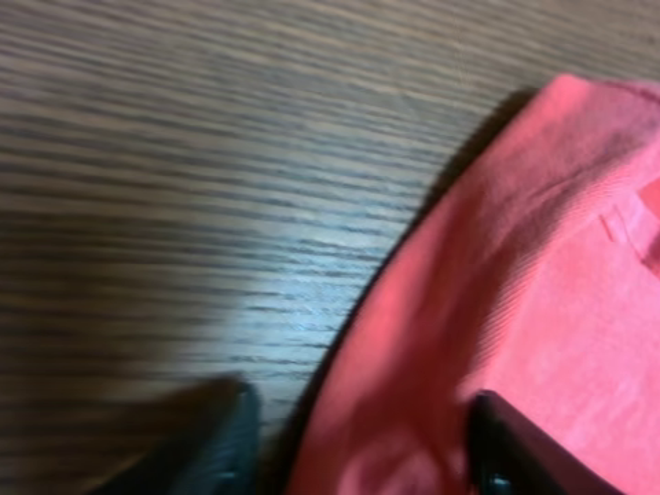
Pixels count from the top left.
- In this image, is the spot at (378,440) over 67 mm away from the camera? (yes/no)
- yes
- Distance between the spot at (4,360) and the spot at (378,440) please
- around 77 mm
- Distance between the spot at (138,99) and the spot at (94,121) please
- around 10 mm
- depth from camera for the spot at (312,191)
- around 112 mm
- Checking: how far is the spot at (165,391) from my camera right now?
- around 99 mm
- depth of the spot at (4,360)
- around 93 mm
